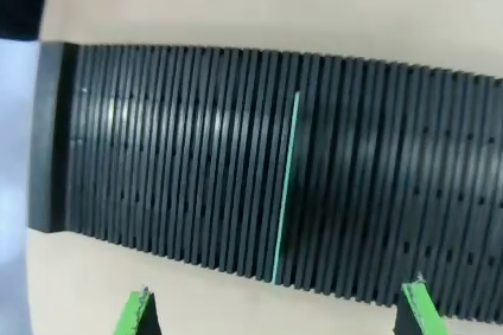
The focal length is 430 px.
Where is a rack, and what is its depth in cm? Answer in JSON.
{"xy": [435, 207], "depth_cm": 29.0}
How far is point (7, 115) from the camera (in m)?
1.56
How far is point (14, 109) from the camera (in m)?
1.54
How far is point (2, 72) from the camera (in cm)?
154.8
